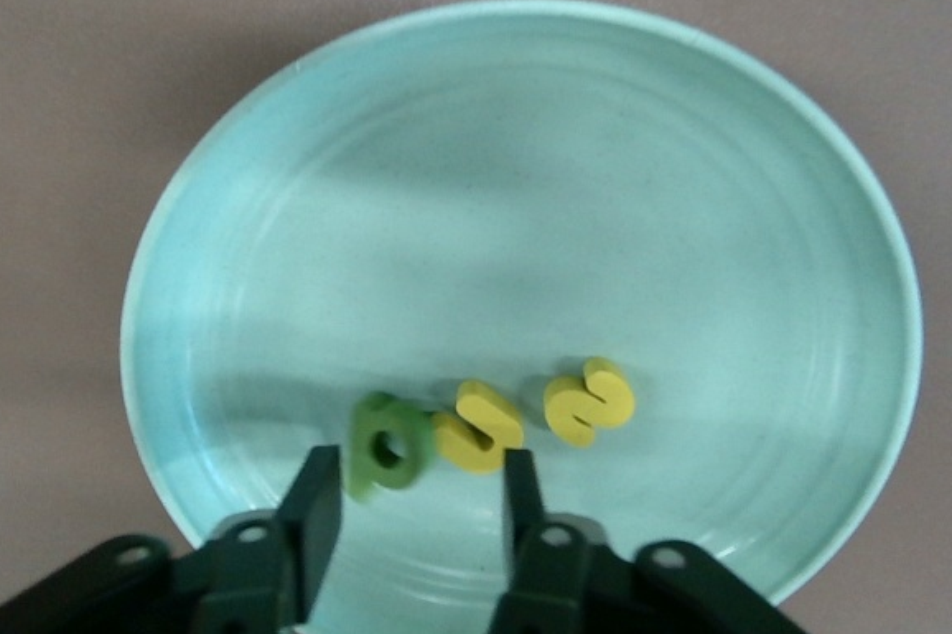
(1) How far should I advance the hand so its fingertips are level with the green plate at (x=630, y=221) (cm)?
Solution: 0.9 centimetres
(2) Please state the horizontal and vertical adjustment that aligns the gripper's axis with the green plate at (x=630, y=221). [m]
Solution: Right: 0.053 metres, up: 0.068 metres
